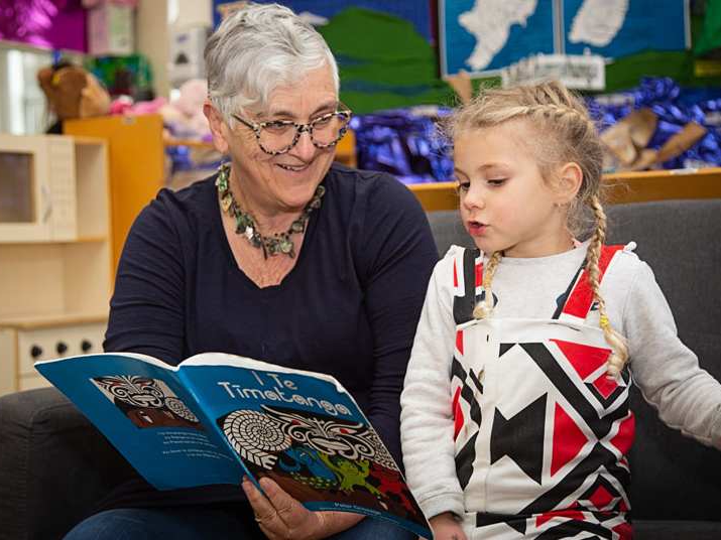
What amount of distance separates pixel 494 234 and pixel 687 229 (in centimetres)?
51

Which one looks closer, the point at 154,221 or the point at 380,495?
the point at 380,495

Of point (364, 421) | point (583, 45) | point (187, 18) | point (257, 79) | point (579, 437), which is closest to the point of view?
point (364, 421)

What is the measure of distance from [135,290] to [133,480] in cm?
29

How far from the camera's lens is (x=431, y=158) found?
3538 millimetres

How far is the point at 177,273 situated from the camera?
1.32 meters

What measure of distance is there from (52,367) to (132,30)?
4.17 meters

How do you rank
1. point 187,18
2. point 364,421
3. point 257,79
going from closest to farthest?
point 364,421, point 257,79, point 187,18

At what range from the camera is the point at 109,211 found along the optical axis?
3.37 metres

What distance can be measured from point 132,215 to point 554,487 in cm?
266

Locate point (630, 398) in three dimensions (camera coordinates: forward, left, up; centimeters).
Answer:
(140, -46, -22)

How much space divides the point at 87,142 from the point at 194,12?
56.3 inches

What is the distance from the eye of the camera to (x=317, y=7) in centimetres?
406

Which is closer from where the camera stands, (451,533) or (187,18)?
(451,533)

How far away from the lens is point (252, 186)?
1344 mm

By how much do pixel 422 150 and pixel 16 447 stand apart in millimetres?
2568

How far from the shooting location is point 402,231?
1.30m

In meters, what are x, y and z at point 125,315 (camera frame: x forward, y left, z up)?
(1.26, 0.36, -0.07)

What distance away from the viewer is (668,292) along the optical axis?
4.54ft

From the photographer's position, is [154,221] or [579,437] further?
[154,221]

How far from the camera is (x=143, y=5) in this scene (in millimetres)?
4787

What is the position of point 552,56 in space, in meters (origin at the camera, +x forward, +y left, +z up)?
(3.10, -0.72, 0.80)

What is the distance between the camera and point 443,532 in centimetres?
102
